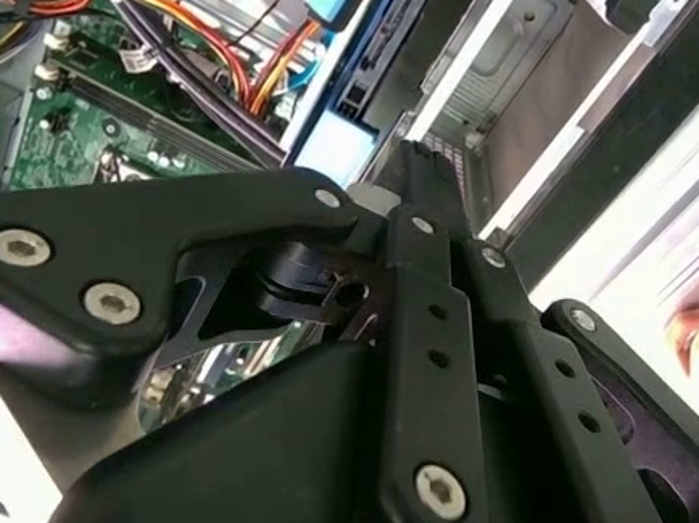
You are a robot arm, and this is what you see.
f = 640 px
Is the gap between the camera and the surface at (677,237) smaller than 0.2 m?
no

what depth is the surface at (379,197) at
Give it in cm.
13.8 cm

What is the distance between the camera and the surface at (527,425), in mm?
90 mm

